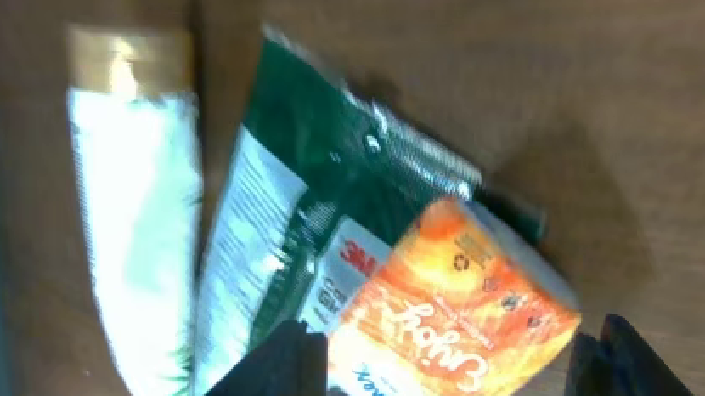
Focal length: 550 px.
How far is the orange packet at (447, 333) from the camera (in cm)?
15.7
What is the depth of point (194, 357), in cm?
27.4
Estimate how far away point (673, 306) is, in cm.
15.2
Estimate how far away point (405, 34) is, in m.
0.194
